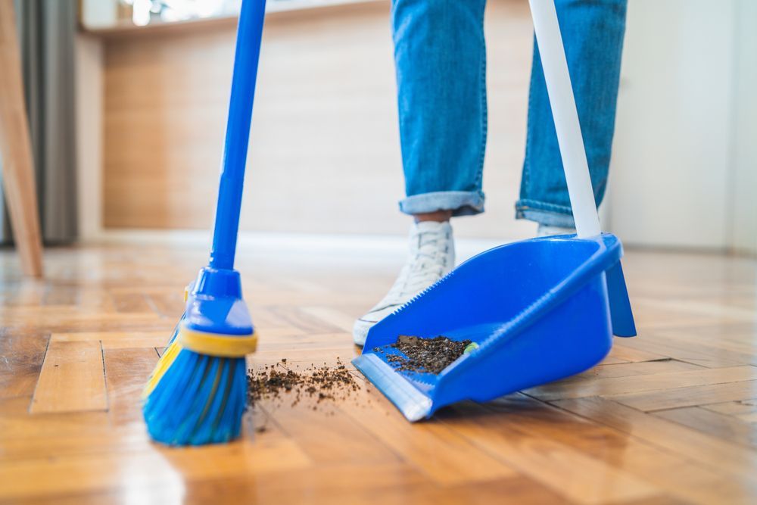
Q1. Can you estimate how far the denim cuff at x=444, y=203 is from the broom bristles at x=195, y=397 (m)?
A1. 0.71 m

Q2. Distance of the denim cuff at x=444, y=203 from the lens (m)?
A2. 1.71 m

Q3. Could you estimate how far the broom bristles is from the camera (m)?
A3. 1.11 m

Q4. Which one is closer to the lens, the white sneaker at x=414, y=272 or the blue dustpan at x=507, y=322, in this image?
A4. the blue dustpan

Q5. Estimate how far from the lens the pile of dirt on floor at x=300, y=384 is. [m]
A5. 1.34 m

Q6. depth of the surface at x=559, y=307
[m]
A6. 1.18 m

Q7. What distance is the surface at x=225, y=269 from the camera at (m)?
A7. 1.20 m

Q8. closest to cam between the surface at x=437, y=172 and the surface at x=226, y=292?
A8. the surface at x=226, y=292

